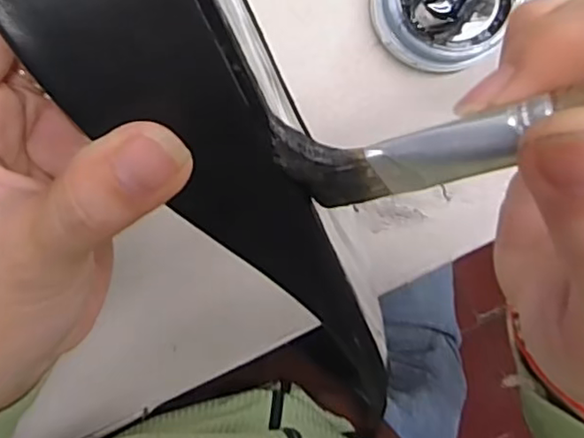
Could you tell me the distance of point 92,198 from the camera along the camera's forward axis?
12.4 cm

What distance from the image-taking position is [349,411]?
43.9 cm

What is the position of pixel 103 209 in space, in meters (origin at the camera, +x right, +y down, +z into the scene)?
(-0.043, -0.003, 0.125)

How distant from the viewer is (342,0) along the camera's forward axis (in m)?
0.35

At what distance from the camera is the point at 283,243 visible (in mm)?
151

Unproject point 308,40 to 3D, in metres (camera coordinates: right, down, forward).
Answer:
(0.008, -0.113, 0.354)

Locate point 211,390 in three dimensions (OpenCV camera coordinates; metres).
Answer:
(-0.054, 0.100, 0.376)

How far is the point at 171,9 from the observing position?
114 mm

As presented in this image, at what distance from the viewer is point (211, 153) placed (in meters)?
0.14

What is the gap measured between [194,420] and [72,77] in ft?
0.87

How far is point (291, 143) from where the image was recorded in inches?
5.35

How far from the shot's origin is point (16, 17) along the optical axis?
107 millimetres

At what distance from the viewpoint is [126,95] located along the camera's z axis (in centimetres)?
12.3
